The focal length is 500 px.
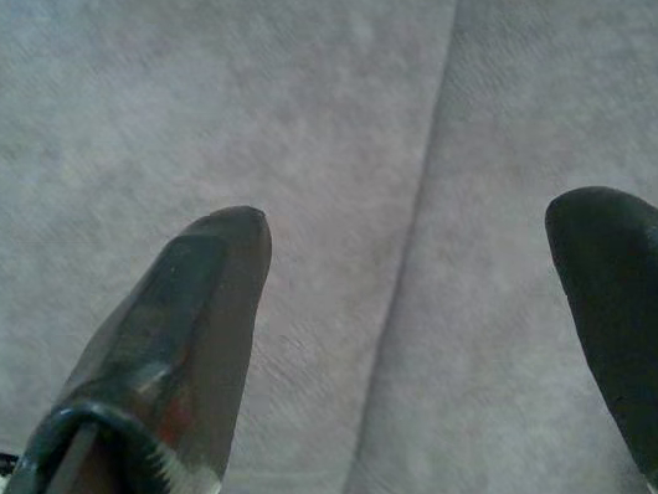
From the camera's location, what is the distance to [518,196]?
11.33 inches

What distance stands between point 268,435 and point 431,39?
25.4cm

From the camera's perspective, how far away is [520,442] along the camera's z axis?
0.951 feet

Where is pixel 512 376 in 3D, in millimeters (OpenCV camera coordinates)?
(104, 73, 285)

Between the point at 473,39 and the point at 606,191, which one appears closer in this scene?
the point at 606,191

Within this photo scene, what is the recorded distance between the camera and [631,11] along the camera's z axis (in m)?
0.308

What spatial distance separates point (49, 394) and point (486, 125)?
0.286 meters

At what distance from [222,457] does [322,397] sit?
221 millimetres

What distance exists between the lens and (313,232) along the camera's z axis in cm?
27.3

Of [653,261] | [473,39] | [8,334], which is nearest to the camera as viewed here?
[653,261]

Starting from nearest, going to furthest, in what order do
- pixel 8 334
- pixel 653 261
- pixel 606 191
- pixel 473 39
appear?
pixel 653 261 < pixel 606 191 < pixel 8 334 < pixel 473 39

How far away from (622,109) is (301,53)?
19.2 centimetres

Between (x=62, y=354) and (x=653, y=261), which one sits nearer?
(x=653, y=261)

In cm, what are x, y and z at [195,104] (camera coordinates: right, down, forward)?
(-7.0, -7.5, 26.1)

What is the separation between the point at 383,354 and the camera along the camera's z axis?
0.290 meters

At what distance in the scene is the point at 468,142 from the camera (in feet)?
0.964

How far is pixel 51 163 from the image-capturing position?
250 millimetres

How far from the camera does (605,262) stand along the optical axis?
0.080 m

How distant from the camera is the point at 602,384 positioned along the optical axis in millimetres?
83

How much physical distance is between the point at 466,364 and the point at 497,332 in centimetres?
2.5

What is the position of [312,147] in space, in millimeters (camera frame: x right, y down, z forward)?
(-9, -55, 273)

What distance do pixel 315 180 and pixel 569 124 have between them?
0.506 feet

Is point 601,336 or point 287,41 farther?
point 287,41
